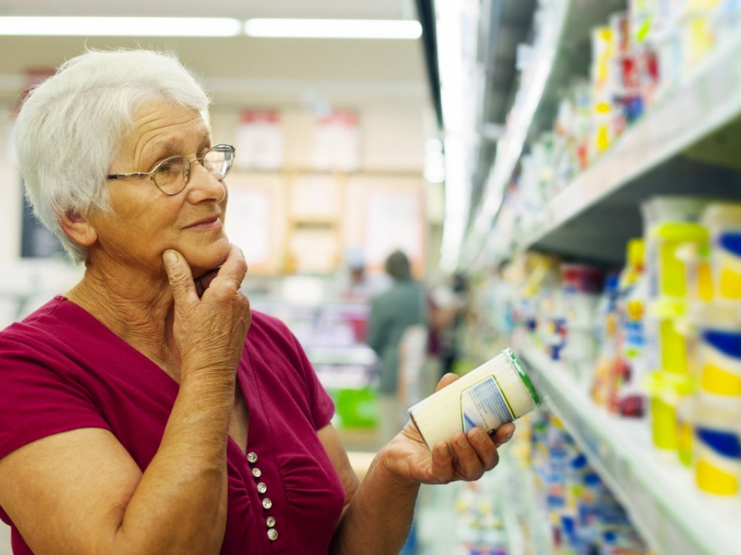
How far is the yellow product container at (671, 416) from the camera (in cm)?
99.6
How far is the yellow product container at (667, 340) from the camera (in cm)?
98.4
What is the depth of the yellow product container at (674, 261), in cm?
98.1
